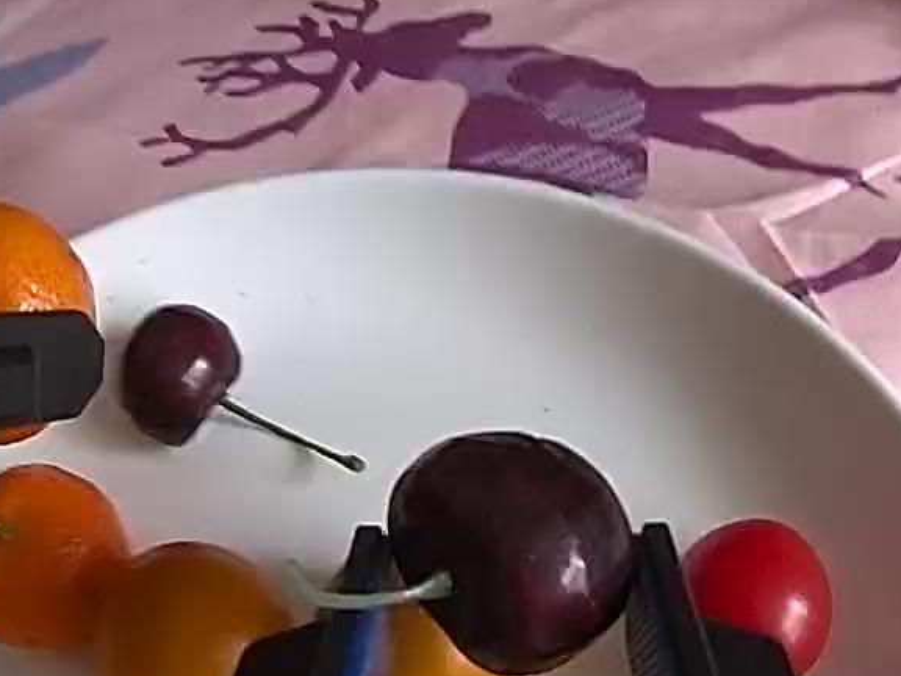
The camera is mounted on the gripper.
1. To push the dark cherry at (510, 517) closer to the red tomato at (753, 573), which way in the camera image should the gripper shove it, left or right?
Right
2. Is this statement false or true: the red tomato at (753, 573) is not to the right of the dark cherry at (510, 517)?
False
